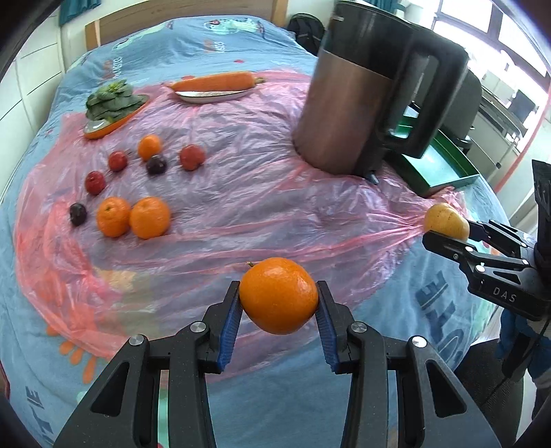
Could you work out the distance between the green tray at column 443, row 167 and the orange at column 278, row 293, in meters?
0.488 m
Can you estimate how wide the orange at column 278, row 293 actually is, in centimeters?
4.0 cm
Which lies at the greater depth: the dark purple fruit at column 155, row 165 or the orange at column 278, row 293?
the dark purple fruit
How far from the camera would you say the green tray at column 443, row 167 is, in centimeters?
35.3 cm
